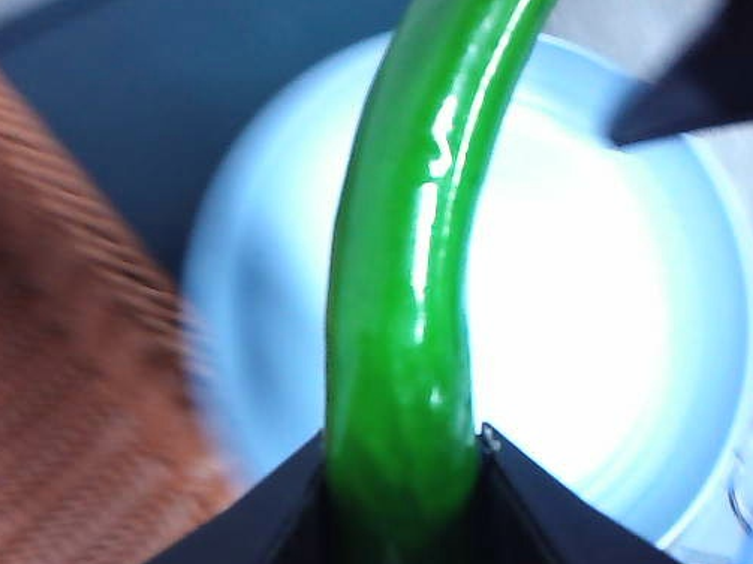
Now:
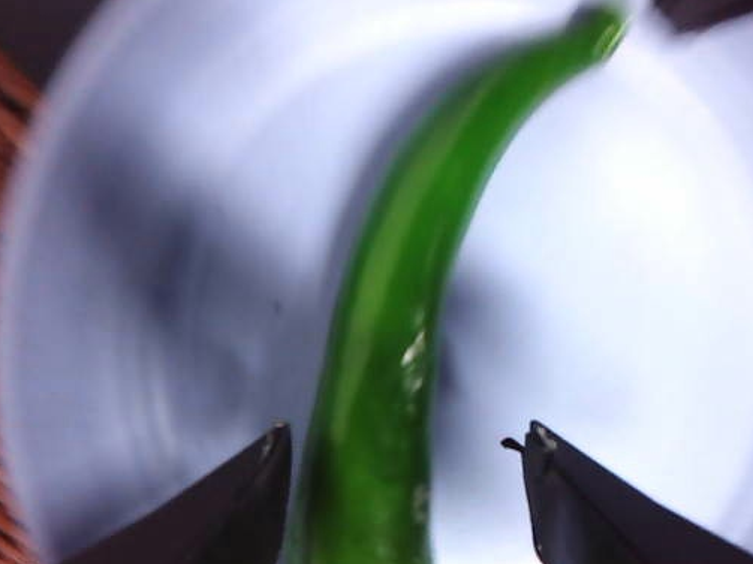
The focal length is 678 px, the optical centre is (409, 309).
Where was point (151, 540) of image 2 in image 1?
on the gripper
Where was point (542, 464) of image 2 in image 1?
on the gripper
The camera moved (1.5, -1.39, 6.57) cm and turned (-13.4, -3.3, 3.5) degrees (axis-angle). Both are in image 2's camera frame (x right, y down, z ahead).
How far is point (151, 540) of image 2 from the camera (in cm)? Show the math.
In image 1: it moves with the camera, so can't triangulate
Estimated depth ≈ 8.7 cm
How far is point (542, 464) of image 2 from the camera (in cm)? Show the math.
In image 1: it moves with the camera, so can't triangulate
Estimated depth ≈ 11.6 cm
